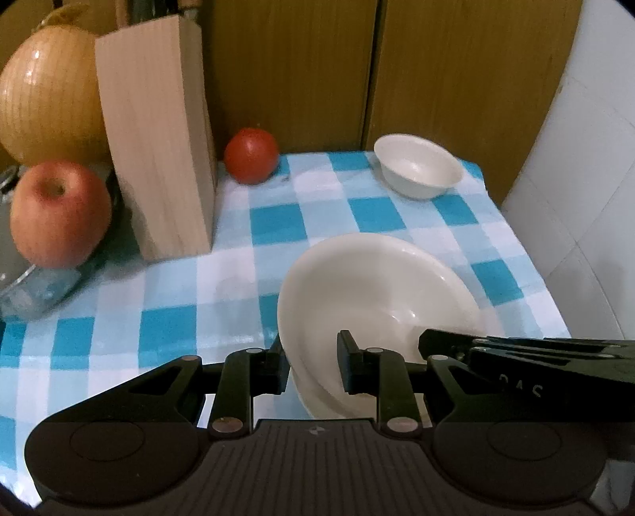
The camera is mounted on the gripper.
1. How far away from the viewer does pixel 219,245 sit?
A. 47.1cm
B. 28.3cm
B. 28.3cm
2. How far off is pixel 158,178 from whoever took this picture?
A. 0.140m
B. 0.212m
B. 0.212m
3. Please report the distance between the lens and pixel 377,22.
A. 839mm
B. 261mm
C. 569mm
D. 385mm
B. 261mm
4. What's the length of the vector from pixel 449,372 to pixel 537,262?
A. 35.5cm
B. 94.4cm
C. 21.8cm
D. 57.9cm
D. 57.9cm
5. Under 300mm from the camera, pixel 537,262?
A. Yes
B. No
B. No
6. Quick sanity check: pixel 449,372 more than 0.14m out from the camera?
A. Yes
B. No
B. No
